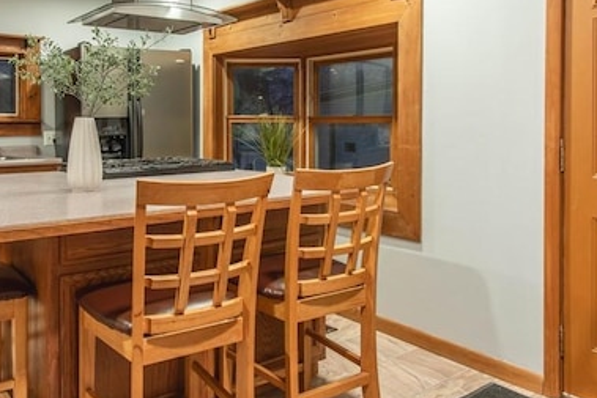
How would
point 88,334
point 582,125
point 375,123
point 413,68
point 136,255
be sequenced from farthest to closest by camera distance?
point 375,123 → point 413,68 → point 582,125 → point 88,334 → point 136,255

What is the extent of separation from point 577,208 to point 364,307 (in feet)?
3.77

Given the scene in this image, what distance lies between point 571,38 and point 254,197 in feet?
5.72

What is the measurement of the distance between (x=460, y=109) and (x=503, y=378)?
1.33 m

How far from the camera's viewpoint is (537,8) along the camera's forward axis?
9.13 feet

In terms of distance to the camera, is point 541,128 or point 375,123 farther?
point 375,123

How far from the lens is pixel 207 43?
4791 mm

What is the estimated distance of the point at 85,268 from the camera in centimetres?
201

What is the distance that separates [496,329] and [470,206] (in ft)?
2.01

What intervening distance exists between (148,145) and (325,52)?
1.58 meters

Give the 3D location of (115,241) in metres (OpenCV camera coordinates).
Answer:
(-0.64, 0.15, 2.03)

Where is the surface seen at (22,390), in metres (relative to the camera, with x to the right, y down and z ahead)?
(-0.96, 0.67, 1.99)

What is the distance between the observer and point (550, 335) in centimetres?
281

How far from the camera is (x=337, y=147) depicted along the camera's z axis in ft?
15.1

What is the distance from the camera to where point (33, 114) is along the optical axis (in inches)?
192

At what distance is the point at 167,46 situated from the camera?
211 inches

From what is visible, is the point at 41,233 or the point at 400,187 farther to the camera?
the point at 400,187

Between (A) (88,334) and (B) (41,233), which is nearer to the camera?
(B) (41,233)

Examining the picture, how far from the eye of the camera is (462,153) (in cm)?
313

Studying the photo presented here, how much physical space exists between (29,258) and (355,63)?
2.97 meters

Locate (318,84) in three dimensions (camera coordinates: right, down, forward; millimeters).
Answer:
(150, -892, 4699)

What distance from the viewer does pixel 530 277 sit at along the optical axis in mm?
2873

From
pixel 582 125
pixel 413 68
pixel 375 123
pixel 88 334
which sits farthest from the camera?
pixel 375 123
